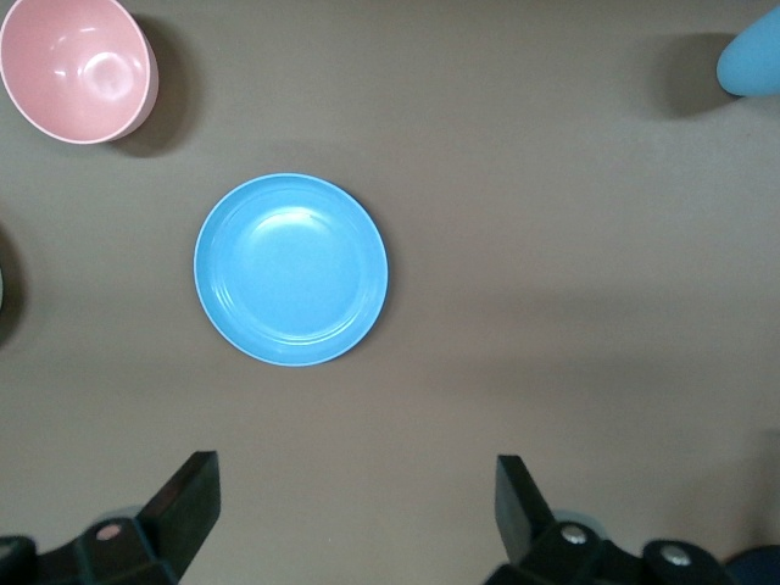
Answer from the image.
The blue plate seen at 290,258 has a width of 0.20 metres.
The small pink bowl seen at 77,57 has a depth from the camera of 0.45 metres.
